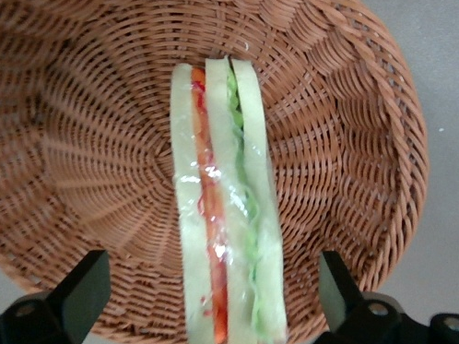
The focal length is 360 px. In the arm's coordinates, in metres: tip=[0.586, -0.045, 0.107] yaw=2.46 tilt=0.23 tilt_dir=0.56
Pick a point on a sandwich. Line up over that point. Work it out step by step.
Sandwich: pixel (224, 183)
Where the gripper would land: (217, 255)
Gap right in the image ≈ 0.001 m
Gap up in the image ≈ 0.025 m
Image right, in the arm's axes = (cos(yaw), sin(yaw)) = (cos(2.46), sin(2.46)) = (-0.777, 0.630)
Image up, in the arm's axes = (-sin(yaw), cos(yaw)) = (-0.630, -0.777)
Move = gap right * image right + gap up * image up = 0.001 * (-0.777, 0.630) + 0.025 * (-0.630, -0.777) = (-0.017, -0.019) m
New position = tip + move = (0.586, -0.045) + (-0.017, -0.019) = (0.569, -0.064) m
Distance to move = sqrt((-0.017)^2 + (-0.019)^2) = 0.025 m
Lined up to begin with (within 0.02 m)? 0.025 >= 0.02, so no
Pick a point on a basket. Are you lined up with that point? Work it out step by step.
Basket: pixel (66, 43)
Where the gripper would land: (217, 255)
Gap right in the image ≈ -0.108 m
Gap up in the image ≈ 0.082 m
Image right, in the arm's axes = (cos(yaw), sin(yaw)) = (cos(2.46), sin(2.46)) = (-0.777, 0.630)
Image up, in the arm's axes = (-sin(yaw), cos(yaw)) = (-0.630, -0.777)
Move = gap right * image right + gap up * image up = -0.108 * (-0.777, 0.630) + 0.082 * (-0.630, -0.777) = (0.032, -0.132) m
New position = tip + move = (0.586, -0.045) + (0.032, -0.132) = (0.618, -0.177) m
Distance to move = sqrt(0.032^2 + (-0.132)^2) = 0.136 m
Lined up (within 0.02 m)? 0.136 >= 0.02, so no
